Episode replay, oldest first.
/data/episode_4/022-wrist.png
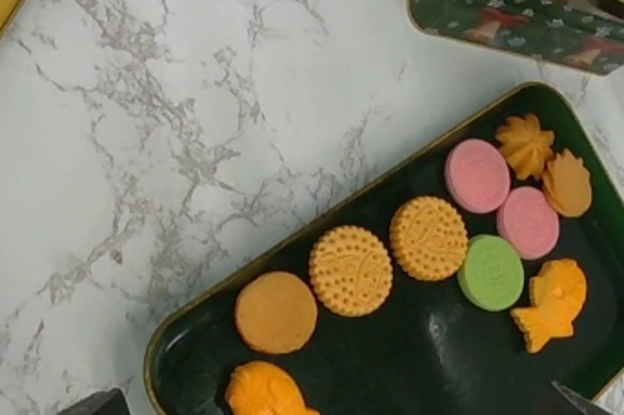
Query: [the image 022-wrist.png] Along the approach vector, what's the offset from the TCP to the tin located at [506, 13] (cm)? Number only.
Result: 31.5
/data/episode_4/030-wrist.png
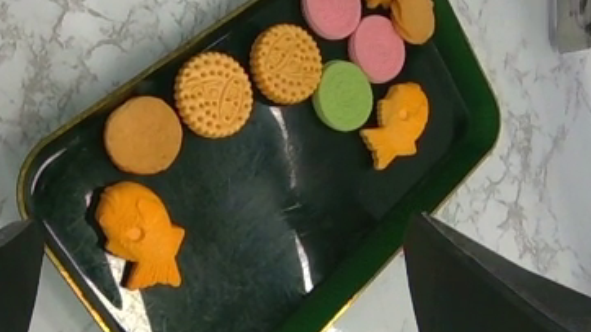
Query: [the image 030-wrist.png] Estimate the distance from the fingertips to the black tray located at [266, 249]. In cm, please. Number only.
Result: 23.5
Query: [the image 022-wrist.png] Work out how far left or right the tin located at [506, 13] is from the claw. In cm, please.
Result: right by 10.2
